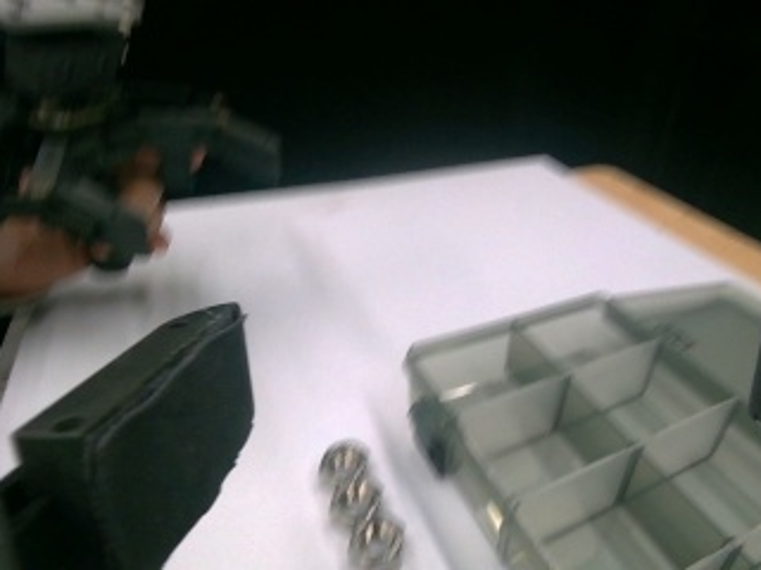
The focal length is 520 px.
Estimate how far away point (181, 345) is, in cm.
7.1
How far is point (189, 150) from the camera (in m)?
0.292
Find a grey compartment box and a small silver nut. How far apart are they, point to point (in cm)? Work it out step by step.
Grey compartment box: pixel (586, 428), depth ~ 25.6 cm
Small silver nut: pixel (374, 542), depth ~ 21.7 cm
Offset across the image ~ 10.6 cm
Depth offset = 25.6 - 21.7 = 3.9 cm
Straight-line distance = sqrt(offset across the image**2 + depth offset**2) = sqrt(10.6**2 + 3.9**2) = 11.3 cm
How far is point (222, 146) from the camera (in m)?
0.300
